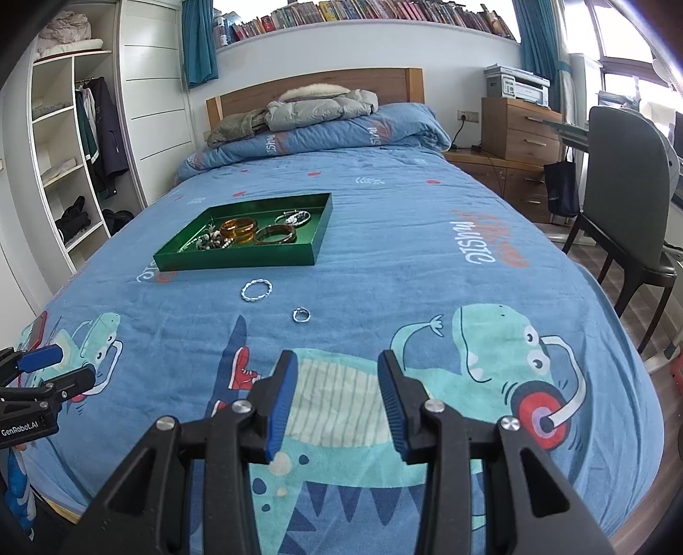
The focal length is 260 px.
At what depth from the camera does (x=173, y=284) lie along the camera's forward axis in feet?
1.198

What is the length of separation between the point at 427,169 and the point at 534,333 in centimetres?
74.9

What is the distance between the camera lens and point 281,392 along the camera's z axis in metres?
0.088

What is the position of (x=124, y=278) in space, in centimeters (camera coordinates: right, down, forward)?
(-43.9, -1.7, 40.6)

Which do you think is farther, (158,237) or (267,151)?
(267,151)

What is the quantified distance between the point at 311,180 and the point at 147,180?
4.353ft

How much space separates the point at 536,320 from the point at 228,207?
61.4 cm

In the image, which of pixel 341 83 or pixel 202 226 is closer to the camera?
pixel 202 226

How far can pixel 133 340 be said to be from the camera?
279 mm

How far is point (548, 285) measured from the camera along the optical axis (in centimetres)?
27.4

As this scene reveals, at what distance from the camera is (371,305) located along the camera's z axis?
287mm

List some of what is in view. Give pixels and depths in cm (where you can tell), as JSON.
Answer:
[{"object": "small ring", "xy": [301, 316]}, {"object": "bed", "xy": [427, 255], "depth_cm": 35.3}, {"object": "green tray", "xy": [239, 259], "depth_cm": 36.9}, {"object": "twisted bracelet", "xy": [255, 290]}]

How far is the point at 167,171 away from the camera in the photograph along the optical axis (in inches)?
56.82

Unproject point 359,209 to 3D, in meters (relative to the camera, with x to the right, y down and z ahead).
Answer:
(0.043, -0.159, 0.518)

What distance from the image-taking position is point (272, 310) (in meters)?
0.295

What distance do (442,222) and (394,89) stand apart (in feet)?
4.995

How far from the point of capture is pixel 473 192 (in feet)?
1.931

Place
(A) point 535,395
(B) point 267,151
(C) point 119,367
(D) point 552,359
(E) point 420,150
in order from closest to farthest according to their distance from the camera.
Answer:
(A) point 535,395, (D) point 552,359, (C) point 119,367, (E) point 420,150, (B) point 267,151
